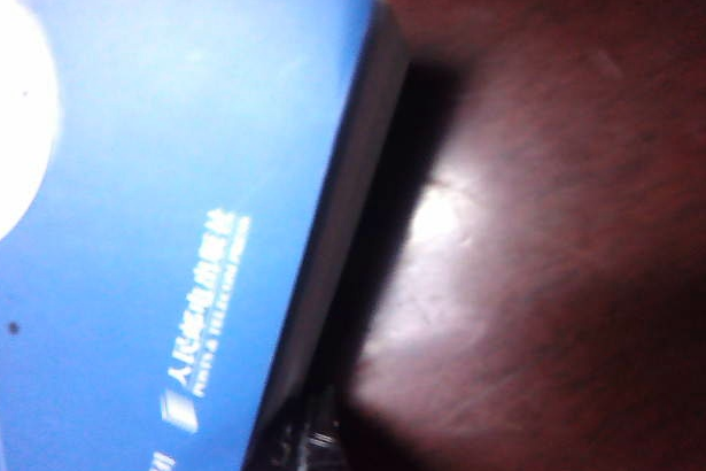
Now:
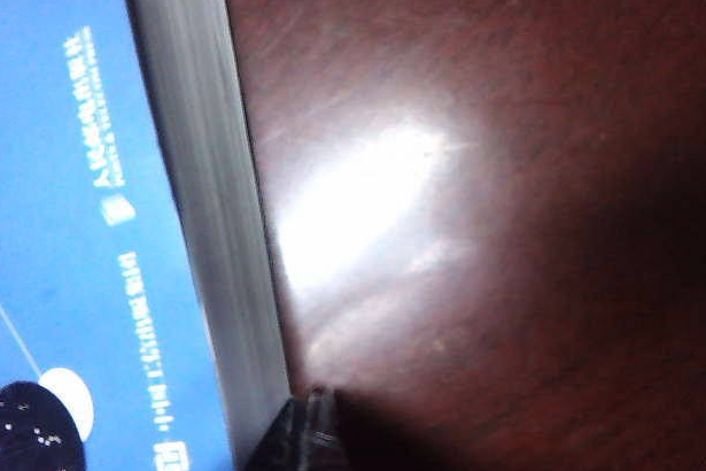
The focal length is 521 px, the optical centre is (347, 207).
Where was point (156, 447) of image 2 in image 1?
out of view
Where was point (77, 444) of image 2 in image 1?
out of view
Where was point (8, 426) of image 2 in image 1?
out of view
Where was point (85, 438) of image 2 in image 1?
out of view
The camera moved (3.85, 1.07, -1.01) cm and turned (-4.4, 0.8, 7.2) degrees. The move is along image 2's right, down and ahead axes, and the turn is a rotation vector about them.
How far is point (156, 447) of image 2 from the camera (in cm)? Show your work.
Same point in image 1: out of view, so can't triangulate
Estimated depth ≈ 9.9 cm
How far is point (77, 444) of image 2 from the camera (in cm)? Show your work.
Same point in image 1: out of view, so can't triangulate
Estimated depth ≈ 10.5 cm
